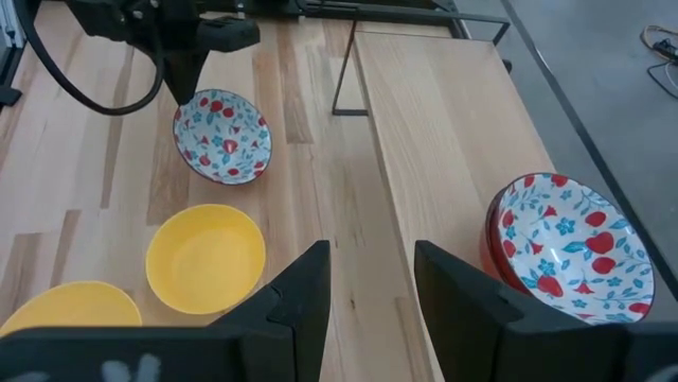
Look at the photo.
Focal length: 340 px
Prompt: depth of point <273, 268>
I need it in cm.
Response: 41.1 cm

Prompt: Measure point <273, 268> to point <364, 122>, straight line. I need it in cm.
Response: 27.1 cm

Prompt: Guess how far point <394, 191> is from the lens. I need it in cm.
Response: 32.0 cm

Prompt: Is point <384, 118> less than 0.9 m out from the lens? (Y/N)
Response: Y

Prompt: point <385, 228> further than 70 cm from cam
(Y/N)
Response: N

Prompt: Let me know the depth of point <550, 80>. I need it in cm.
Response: 208.3 cm

